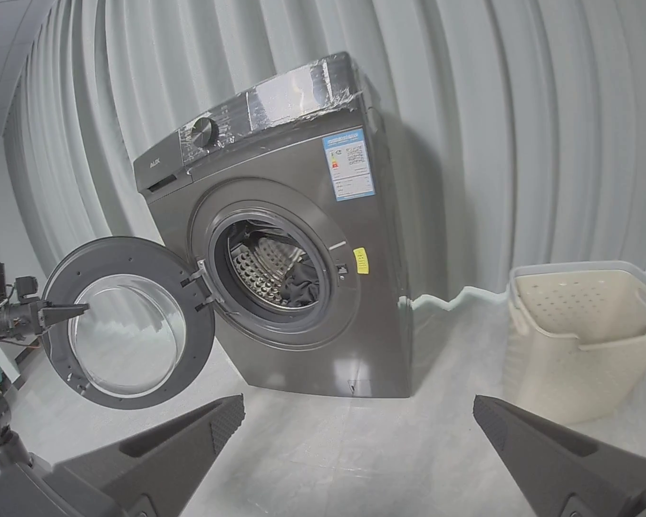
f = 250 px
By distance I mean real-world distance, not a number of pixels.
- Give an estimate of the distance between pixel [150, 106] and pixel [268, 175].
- 1117 mm
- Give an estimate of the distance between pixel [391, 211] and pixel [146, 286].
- 594 mm
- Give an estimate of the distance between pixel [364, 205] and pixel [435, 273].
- 693 mm
